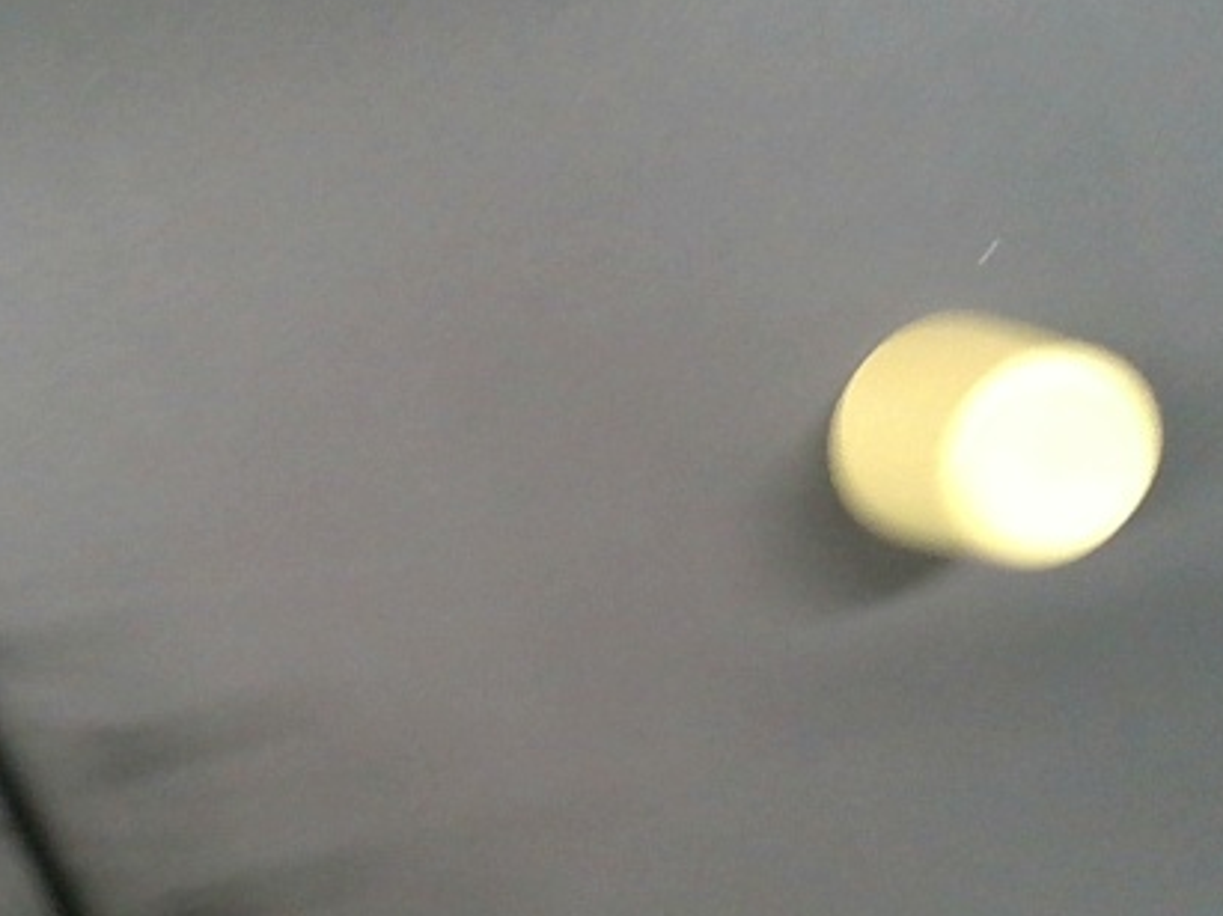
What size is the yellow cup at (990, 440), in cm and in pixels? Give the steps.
Physical span ≈ 9.8 cm
Endpoints: (839, 403), (1148, 480)
Span in the image = √((1148 - 839)² + (480 - 403)²) = 318 px
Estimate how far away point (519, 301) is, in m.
0.39
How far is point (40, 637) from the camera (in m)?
0.42
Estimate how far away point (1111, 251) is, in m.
0.38
